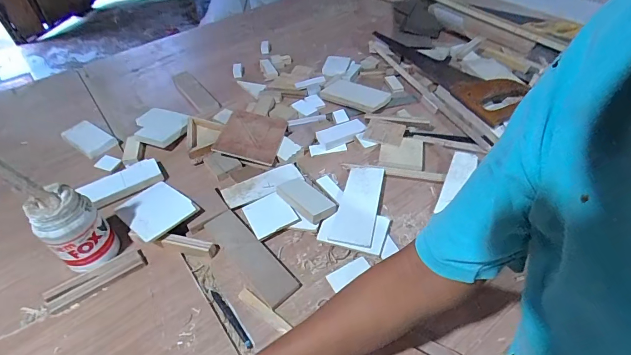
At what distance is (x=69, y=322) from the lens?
20.49 inches

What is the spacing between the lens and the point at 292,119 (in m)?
0.79

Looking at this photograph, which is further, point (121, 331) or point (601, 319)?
point (121, 331)

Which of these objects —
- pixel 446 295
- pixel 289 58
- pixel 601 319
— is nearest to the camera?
pixel 601 319

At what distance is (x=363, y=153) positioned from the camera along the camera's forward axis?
2.387ft

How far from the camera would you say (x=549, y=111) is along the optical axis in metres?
0.23

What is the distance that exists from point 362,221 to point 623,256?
40.4 centimetres

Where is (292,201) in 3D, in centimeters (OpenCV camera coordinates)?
(-3.9, 4.0, 60.9)

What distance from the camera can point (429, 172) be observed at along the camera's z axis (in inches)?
26.55

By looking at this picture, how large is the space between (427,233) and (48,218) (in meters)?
0.49

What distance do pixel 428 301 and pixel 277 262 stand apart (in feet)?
0.89

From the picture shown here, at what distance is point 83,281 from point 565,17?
129.4 centimetres

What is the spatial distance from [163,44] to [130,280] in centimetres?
84.6

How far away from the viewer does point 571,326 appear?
23.0cm

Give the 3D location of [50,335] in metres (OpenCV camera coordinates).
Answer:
(-0.370, 0.220, 0.509)

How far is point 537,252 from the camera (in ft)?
0.83

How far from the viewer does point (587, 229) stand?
21.6 cm

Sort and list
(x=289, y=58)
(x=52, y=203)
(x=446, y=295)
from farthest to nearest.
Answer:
(x=289, y=58), (x=52, y=203), (x=446, y=295)

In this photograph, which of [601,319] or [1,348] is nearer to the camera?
[601,319]

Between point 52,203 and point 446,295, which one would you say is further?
point 52,203

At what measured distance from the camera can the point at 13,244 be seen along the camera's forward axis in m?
0.61

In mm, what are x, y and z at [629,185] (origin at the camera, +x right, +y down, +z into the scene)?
(169, 5, 196)

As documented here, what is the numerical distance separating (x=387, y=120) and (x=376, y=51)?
0.29 meters
